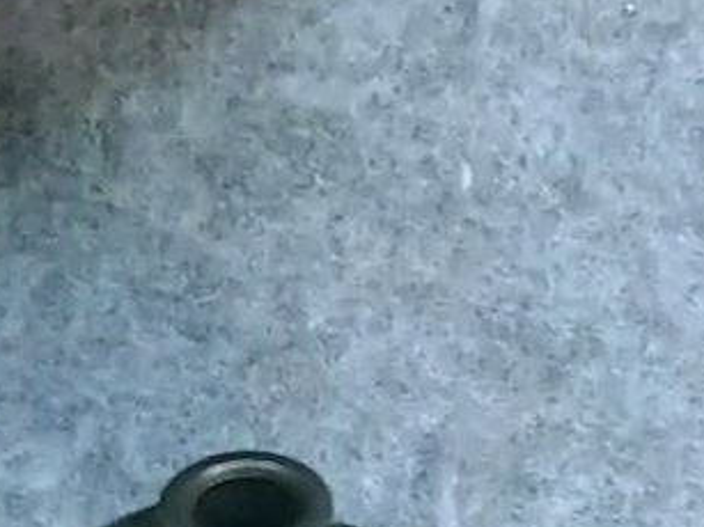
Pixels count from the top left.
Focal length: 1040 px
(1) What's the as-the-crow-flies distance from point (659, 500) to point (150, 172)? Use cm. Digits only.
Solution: 9.4
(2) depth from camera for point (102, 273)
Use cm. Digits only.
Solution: 16.2
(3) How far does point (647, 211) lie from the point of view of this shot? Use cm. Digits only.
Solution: 16.2
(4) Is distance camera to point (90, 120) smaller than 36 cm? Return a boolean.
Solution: true
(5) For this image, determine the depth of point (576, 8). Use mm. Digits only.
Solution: 164
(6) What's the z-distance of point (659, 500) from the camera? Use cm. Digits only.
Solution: 16.0
